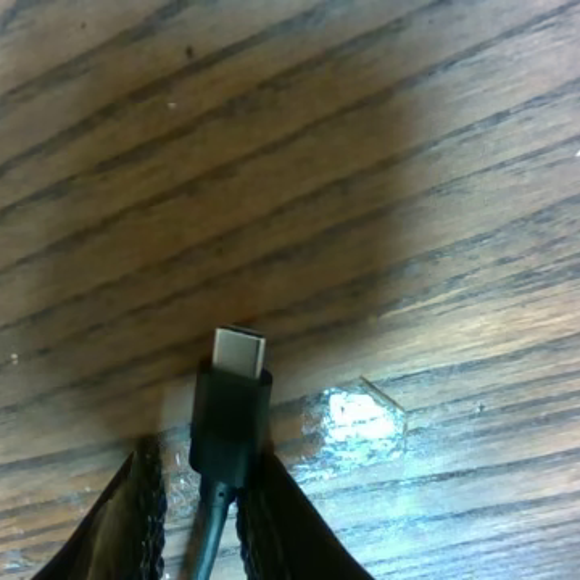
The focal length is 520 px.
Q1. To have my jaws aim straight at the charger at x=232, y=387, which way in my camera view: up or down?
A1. up

